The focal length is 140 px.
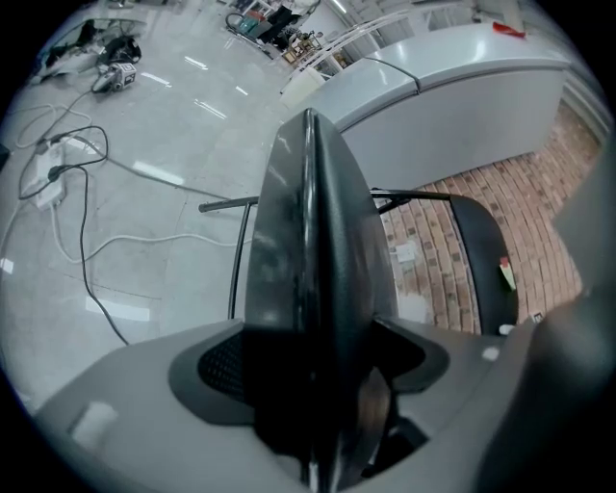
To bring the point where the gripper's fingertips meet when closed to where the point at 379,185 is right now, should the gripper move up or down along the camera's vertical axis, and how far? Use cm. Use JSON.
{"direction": "up", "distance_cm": 36.2}

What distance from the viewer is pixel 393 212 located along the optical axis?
0.737 m

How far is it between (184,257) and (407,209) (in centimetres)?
96.5

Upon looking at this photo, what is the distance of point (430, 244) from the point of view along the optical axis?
1.862 ft

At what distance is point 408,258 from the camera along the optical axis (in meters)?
0.632

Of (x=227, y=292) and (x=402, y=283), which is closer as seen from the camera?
(x=227, y=292)

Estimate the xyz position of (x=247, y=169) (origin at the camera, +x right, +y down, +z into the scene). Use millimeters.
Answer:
(-271, -325, 553)

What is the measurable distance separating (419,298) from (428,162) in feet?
2.028

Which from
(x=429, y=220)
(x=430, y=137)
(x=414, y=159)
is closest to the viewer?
(x=430, y=137)

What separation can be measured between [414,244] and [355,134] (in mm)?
552

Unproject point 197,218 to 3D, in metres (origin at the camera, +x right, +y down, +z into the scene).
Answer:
(-0.351, -0.087, 0.380)

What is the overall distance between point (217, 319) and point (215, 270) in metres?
0.145

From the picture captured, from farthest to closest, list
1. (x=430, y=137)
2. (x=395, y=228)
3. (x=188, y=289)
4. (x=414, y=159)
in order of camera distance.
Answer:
1. (x=395, y=228)
2. (x=414, y=159)
3. (x=430, y=137)
4. (x=188, y=289)

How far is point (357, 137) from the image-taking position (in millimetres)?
424

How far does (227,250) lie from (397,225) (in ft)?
2.580

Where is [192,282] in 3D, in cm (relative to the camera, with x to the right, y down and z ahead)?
(-33.0, 10.2, 33.5)

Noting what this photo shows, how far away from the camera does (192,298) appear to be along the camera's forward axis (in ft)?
1.061

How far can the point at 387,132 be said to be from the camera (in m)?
0.397

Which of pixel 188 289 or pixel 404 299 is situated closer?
pixel 188 289

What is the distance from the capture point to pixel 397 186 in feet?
2.193

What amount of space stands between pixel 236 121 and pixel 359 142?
1.995ft

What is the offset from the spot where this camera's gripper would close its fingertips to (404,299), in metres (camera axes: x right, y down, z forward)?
(0.434, 0.203, 0.491)

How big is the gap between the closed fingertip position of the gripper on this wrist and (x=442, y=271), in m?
0.691

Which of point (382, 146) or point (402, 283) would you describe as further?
point (402, 283)

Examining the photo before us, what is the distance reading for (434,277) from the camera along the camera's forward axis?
524 millimetres

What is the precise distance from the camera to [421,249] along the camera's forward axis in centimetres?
59.6

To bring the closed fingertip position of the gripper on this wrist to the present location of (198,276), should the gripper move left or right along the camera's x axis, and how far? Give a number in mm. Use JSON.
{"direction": "left", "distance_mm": 328}
